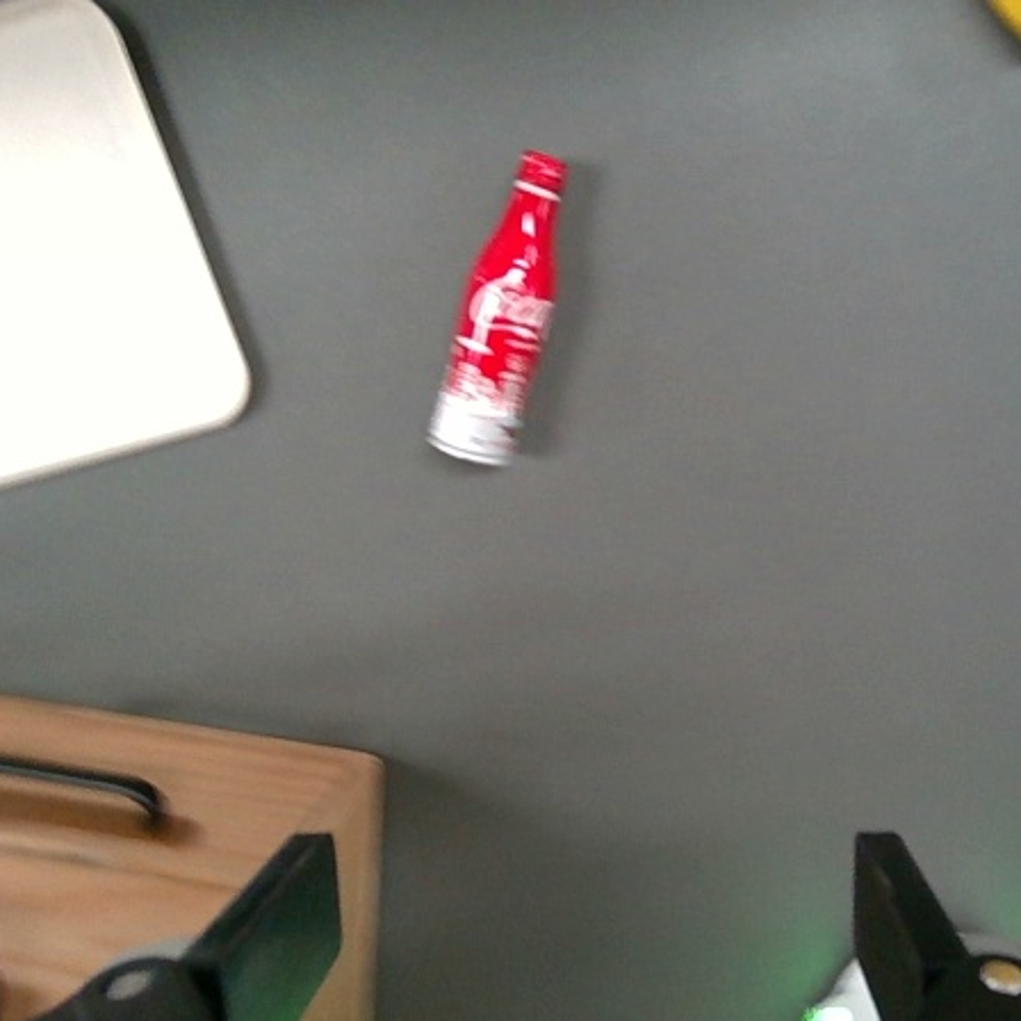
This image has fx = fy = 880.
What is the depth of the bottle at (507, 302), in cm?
53.1
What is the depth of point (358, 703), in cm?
64.6
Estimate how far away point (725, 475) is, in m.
0.586
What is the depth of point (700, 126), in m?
0.524
